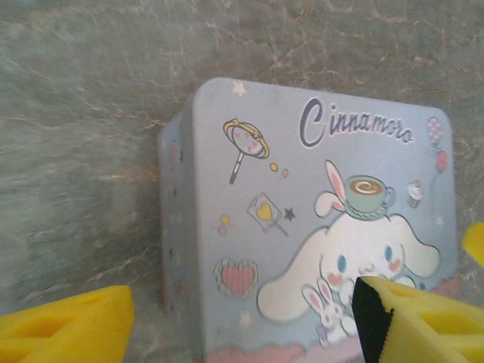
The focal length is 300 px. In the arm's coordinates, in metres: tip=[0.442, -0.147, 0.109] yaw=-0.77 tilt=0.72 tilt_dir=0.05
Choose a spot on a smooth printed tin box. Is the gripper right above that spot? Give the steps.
Smooth printed tin box: at (299, 192)
Where the gripper would land: (213, 276)
Offset right in the picture ≈ 0.042 m
Offset up in the picture ≈ 0.032 m
Picture right, in the arm's axes = (cos(yaw), sin(yaw)) = (cos(-0.77), sin(-0.77)) = (0.718, -0.696)
Picture up, in the arm's axes = (-sin(yaw), cos(yaw)) = (0.696, 0.718)
Move = offset right × picture right + offset up × picture up = 0.042 × (0.718, -0.696) + 0.032 × (0.696, 0.718) = (0.052, -0.006) m
Target = tip + move = (0.442, -0.147) + (0.052, -0.006) = (0.494, -0.153) m
Length of the move = √(0.052² + (-0.006)²) = 0.052 m
Lined up (within 0.02 m)? 0.052 ≥ 0.02, so no
